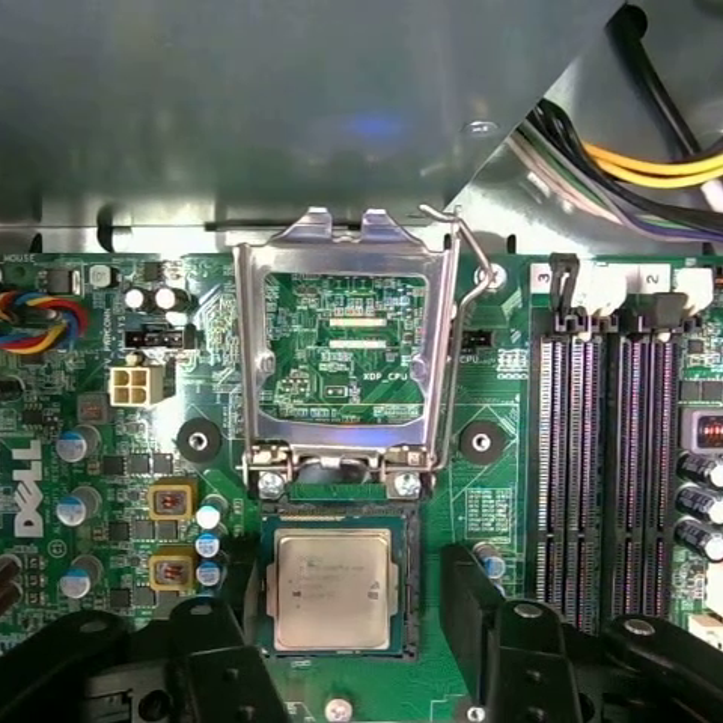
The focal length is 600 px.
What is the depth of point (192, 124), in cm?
8.8
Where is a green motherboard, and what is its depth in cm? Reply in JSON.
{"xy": [342, 332], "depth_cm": 15.7}
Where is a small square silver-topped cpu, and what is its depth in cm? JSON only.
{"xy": [333, 579], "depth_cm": 15.2}
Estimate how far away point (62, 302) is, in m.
0.130
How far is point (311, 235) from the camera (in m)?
0.124
